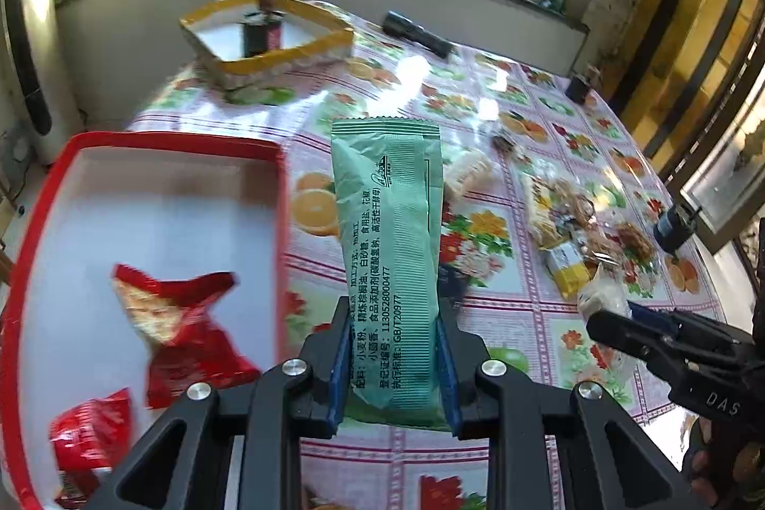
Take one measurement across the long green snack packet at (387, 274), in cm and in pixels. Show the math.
Real size ≈ 3.1 cm
Edges: (347, 276), (438, 272)
Size in the image = √((438 - 347)² + (276 - 272)²) = 91 px
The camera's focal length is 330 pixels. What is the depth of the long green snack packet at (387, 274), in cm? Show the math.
Distance from the camera = focal length · real size / size in the image = 330 · 3.1 / 91 = 11.2 cm
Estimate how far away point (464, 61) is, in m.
0.560
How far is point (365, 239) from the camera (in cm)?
11.1
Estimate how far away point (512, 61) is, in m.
0.631
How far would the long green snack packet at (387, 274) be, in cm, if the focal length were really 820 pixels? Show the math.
Distance from the camera = focal length · real size / size in the image = 820 · 3.1 / 91 = 27.9 cm
